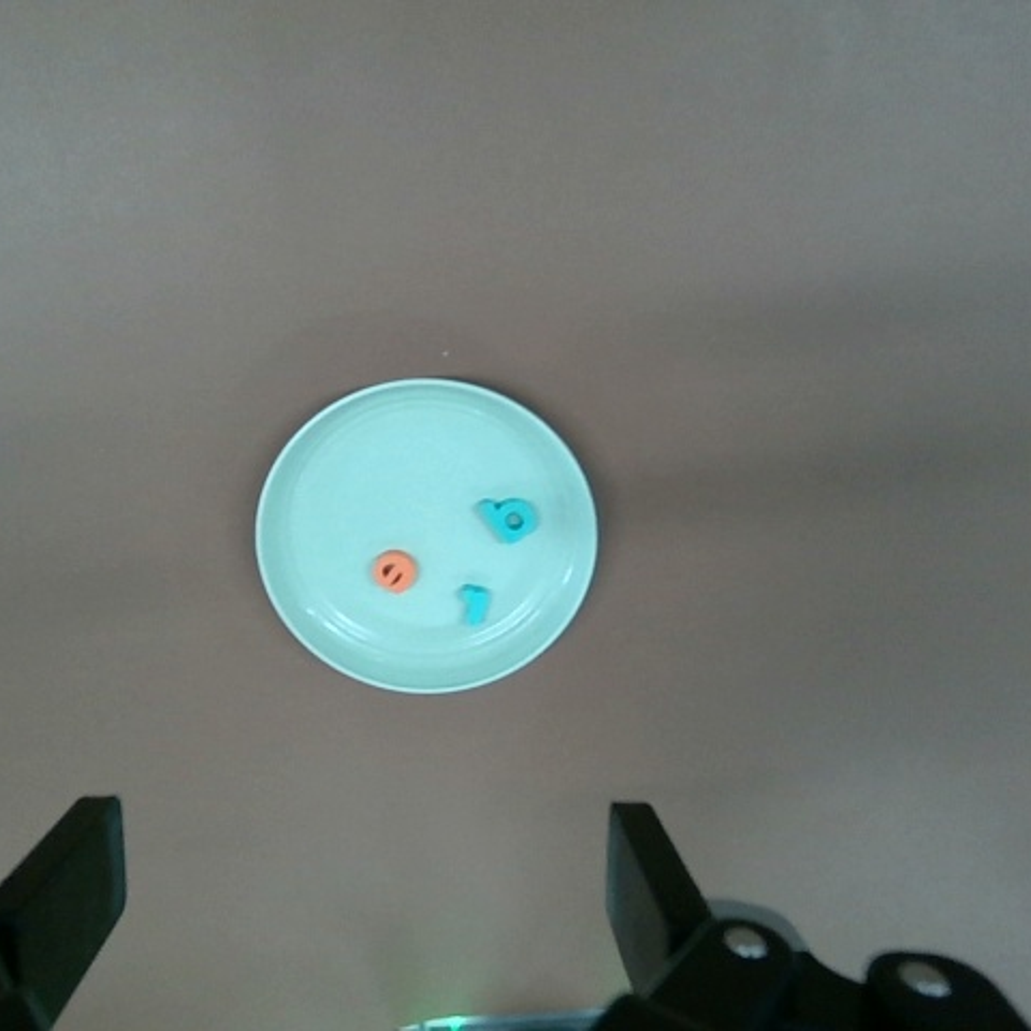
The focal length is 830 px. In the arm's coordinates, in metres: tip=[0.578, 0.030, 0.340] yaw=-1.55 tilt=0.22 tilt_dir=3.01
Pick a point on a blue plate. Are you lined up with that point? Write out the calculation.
Blue plate: at (396, 467)
Where the gripper would land: (423, 429)
Offset right in the image ≈ -0.016 m
Offset up in the image ≈ -0.024 m
Image right, in the arm's axes = (cos(yaw), sin(yaw)) = (cos(-1.55), sin(-1.55)) = (0.021, -1.000)
Image up, in the arm's axes = (-sin(yaw), cos(yaw)) = (1.000, 0.021)
Move = offset right · image right + offset up · image up = -0.016 · (0.021, -1.000) + (-0.024) · (1.000, 0.021) = (-0.024, 0.015) m
Target = tip + move = (0.578, 0.030) + (-0.024, 0.015) = (0.554, 0.045) m
Length of the move = √((-0.024)² + 0.015²) = 0.028 m
Lined up (within 0.02 m)? 0.028 ≥ 0.02, so no
